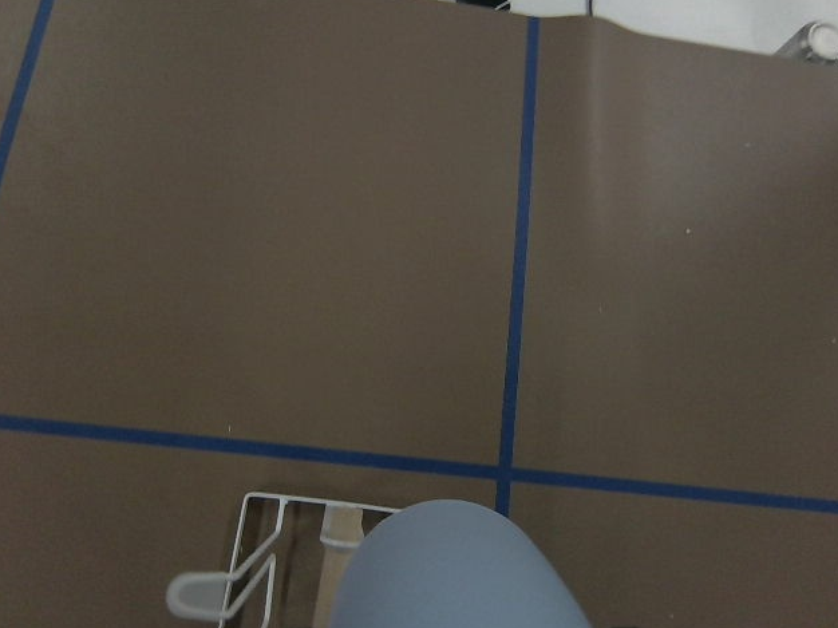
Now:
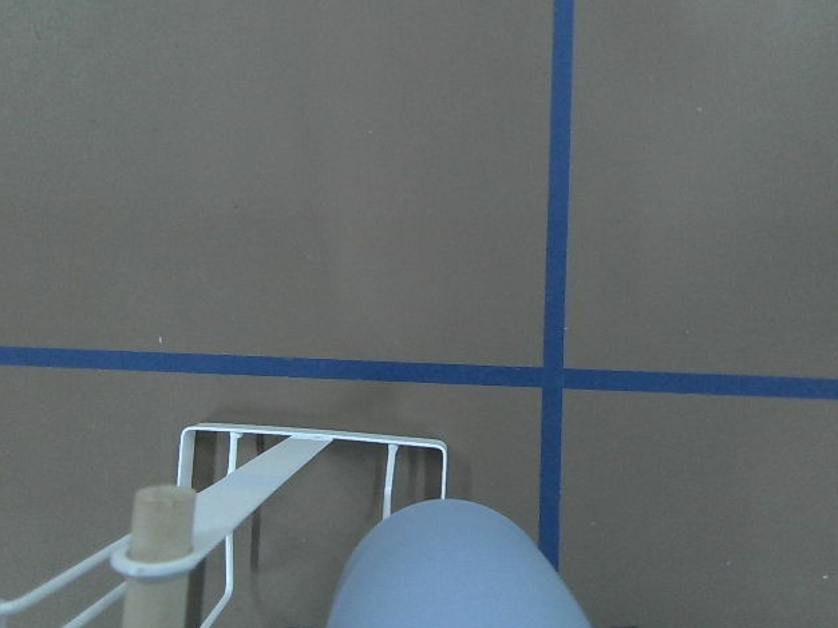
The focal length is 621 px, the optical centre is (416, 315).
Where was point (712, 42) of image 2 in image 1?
[610, 200]
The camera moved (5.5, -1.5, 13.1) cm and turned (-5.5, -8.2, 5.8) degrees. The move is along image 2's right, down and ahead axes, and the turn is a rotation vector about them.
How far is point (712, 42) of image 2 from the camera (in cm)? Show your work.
In image 1: (610, 200)
Lens distortion: small
Without the rotation = (610, 200) rotated by (5.5, 8.2, -5.8) degrees = (702, 103)
Shift in y = 103 − 42 = 61 px
Pixels from centre = 103 − 315 = -212 px
Depth = (focal length × move down − pixels from centre × move ahead) ÷ shift = (621 × (-1.5) − (-212) × 13.1) ÷ 61 = (-931.5 − (-2777.2)) ÷ 61 = 1845.7 ÷ 61 = 30.3 cm
